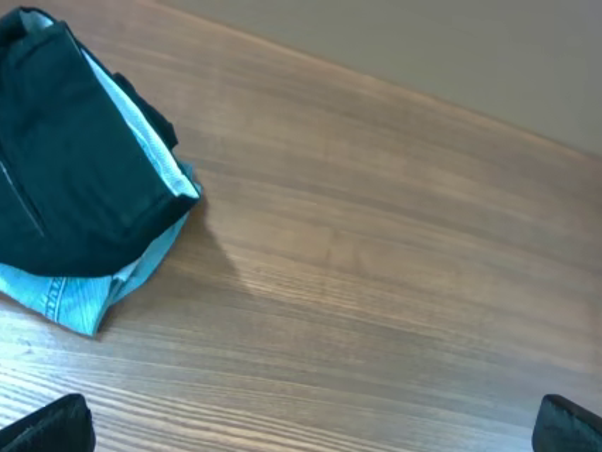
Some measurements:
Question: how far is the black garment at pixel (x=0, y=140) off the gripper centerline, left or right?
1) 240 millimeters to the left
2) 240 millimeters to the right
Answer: 1

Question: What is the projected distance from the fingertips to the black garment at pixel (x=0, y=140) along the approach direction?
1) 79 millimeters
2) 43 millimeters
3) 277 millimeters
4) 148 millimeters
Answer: 3

